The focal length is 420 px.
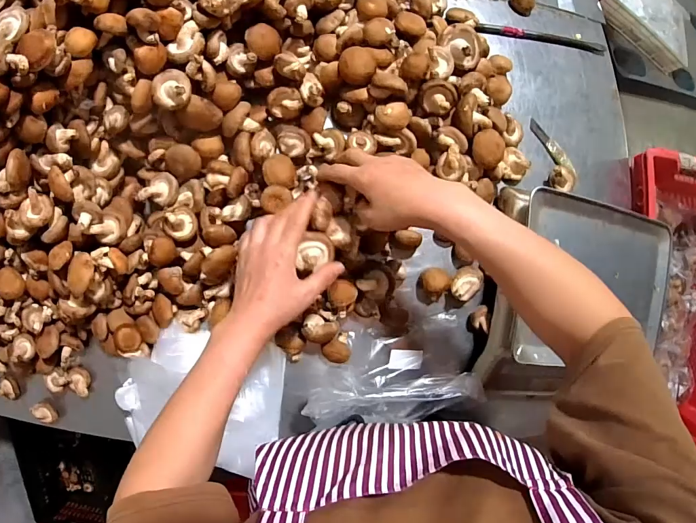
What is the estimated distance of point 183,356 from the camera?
0.56 m

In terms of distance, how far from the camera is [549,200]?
57.5cm

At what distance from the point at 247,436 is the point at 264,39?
0.56 m

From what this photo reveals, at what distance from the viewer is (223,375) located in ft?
1.32

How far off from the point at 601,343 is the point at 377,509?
24.9 cm

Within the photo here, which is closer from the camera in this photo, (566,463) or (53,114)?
(566,463)

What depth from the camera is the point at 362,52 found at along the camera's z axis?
51.0cm

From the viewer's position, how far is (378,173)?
0.45 metres

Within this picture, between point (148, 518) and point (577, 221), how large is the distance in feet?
2.08

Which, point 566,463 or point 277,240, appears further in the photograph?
point 277,240

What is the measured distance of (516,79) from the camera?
0.63 meters

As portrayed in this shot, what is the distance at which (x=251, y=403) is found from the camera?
1.890 feet

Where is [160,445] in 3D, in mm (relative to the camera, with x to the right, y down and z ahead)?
(-172, 179, 343)

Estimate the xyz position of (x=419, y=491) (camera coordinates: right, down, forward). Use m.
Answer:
(0.063, 0.171, 0.281)

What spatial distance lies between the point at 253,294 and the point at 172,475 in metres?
0.21

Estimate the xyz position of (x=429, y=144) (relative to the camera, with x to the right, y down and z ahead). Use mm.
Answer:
(121, -163, 570)

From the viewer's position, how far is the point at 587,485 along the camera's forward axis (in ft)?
0.83

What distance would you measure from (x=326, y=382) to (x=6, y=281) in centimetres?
51.2

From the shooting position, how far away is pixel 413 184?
0.43m

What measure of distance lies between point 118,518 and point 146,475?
5.3 cm
